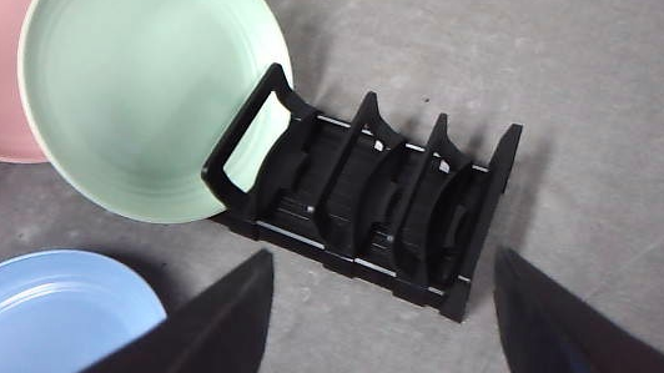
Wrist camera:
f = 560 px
Which half of the picture would contain the green plate located at column 150, row 39, left or right, after a flip that keeps the top and bottom edges where they are? -> right
Should a person facing the camera turn right to look at the blue plate located at column 53, row 311? -> yes
Would you be wrong to say the blue plate located at column 53, row 311 is in neither the centre nor the right of the picture? -> no
